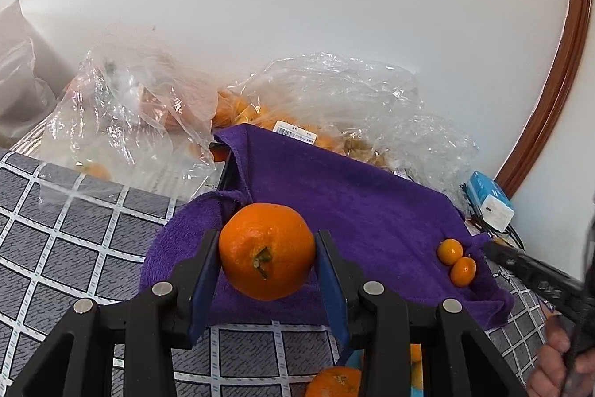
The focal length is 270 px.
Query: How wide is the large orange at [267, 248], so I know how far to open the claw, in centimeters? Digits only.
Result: 3.9
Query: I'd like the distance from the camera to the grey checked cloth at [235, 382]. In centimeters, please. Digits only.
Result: 12.3
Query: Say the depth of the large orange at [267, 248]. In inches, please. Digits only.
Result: 4.0
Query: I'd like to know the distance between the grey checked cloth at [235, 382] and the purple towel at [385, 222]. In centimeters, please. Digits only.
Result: 25.1
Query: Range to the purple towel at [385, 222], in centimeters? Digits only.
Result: 30.5
